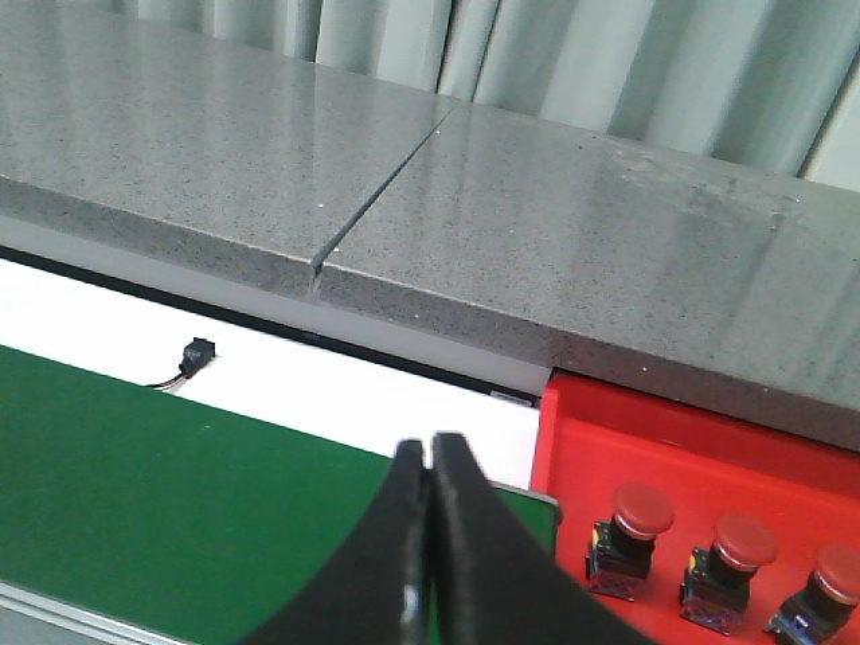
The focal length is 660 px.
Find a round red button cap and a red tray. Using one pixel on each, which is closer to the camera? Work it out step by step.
Round red button cap: at (742, 536), depth: about 41.0 cm
Red tray: at (608, 436), depth: about 58.4 cm
Comparison: 41.0 < 58.4
Closer to the camera: round red button cap
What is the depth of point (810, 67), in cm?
100.0
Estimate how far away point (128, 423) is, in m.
0.416
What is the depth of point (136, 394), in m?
0.438
